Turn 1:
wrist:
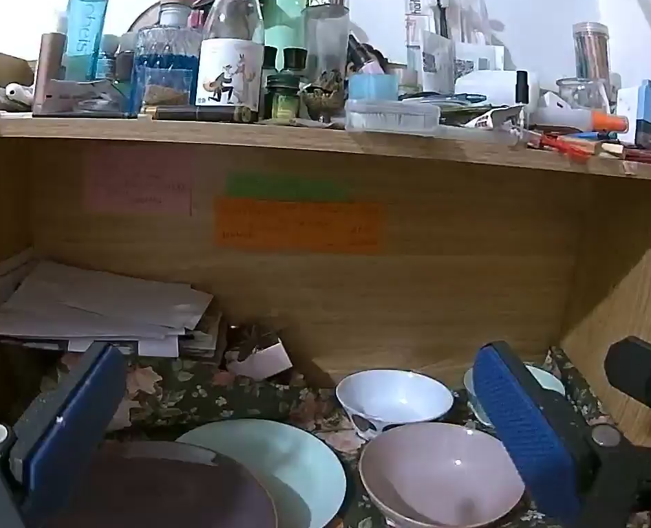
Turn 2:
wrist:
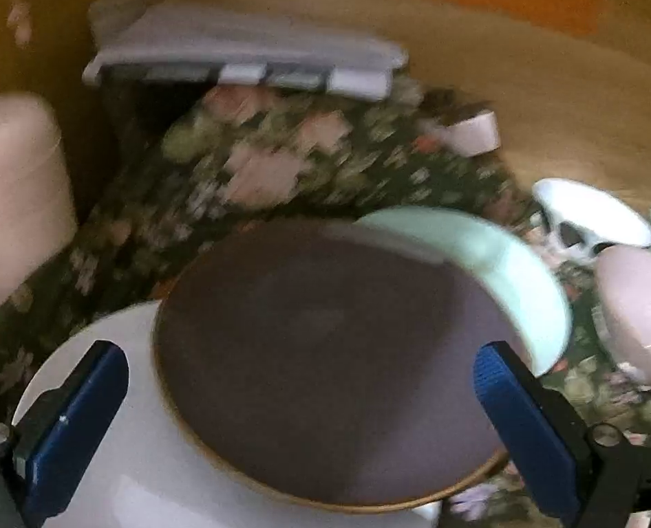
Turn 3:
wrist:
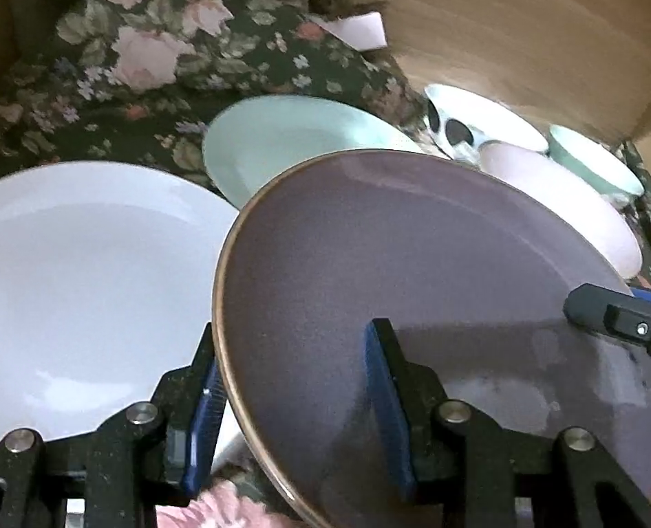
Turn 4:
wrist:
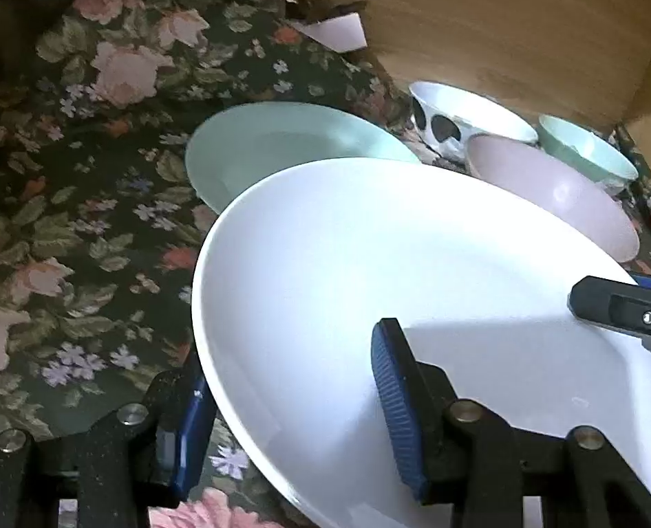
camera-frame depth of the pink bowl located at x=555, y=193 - 340 millimeters
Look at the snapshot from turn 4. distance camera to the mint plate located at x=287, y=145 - 336 millimeters
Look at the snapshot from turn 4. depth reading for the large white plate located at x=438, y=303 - 160 millimeters
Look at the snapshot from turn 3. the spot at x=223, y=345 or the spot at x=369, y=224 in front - The spot at x=223, y=345
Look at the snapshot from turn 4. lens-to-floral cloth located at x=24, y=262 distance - 194 millimeters
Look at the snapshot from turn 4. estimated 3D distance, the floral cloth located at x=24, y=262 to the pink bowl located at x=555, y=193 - 409 millimeters
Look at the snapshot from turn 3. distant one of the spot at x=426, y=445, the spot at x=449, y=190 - The spot at x=449, y=190
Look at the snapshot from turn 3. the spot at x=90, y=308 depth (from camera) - 183 millimeters
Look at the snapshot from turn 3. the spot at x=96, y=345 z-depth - 172 millimeters
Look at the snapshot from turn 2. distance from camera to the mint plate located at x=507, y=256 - 340 millimeters
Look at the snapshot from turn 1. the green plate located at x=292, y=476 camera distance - 400 millimeters
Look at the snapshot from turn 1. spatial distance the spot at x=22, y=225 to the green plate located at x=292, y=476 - 451 millimeters
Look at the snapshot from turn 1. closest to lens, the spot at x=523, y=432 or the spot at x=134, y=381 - The spot at x=523, y=432
